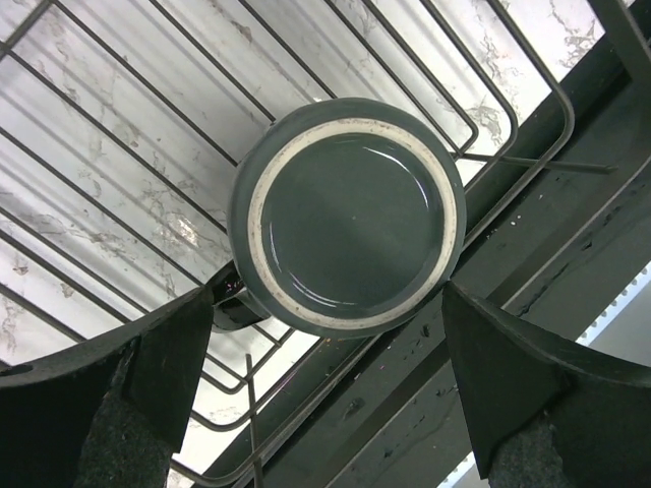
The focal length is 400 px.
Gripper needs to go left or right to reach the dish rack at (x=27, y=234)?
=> left
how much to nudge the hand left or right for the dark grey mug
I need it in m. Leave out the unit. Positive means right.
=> 0.007
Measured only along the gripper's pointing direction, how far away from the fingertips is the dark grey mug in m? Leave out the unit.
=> 0.011
